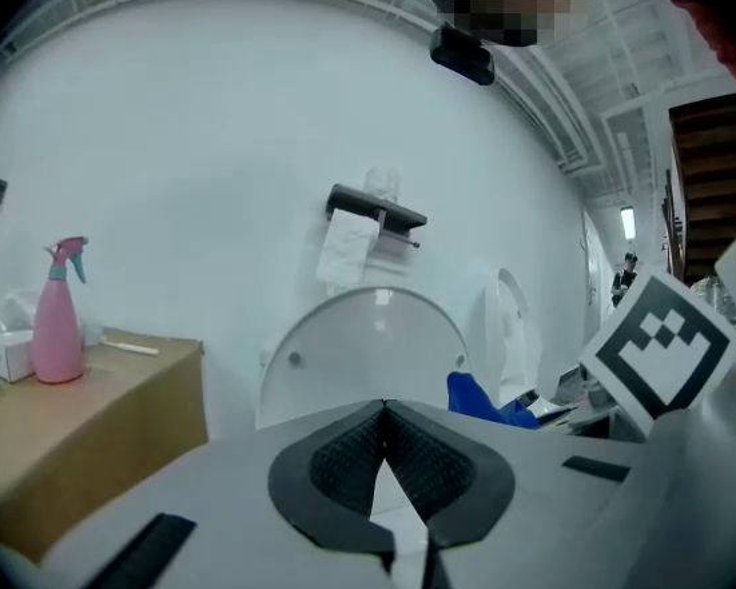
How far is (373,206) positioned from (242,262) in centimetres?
39.4

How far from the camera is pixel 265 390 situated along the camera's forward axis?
228 millimetres

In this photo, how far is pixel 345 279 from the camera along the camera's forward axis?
48.9cm

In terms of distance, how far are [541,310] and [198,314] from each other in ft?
5.751

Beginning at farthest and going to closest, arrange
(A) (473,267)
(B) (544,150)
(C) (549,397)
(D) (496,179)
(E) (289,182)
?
(B) (544,150)
(C) (549,397)
(D) (496,179)
(A) (473,267)
(E) (289,182)

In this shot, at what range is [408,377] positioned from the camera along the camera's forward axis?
31.1 cm

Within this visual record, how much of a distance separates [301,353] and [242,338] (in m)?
0.345

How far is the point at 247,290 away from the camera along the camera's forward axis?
500 mm

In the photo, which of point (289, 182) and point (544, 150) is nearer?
point (289, 182)

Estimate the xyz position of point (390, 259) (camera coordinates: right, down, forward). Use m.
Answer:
(0.075, -0.117, 0.666)

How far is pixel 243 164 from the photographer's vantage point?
49.4 cm

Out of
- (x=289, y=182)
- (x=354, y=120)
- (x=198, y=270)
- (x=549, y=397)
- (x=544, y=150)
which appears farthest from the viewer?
(x=544, y=150)

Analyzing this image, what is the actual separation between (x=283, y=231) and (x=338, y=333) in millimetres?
404

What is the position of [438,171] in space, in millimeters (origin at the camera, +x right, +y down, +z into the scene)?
(301, -541, 775)

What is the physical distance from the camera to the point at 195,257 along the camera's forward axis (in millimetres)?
446

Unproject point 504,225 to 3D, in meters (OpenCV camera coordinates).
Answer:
(0.743, -0.392, 0.944)

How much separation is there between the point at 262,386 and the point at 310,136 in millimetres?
731

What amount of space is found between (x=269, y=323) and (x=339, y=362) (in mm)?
335

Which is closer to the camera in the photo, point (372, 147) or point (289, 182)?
point (289, 182)

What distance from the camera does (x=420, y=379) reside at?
31.7 centimetres

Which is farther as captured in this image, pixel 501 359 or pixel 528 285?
pixel 528 285

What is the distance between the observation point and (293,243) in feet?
1.807

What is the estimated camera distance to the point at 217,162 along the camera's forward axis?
0.461 metres
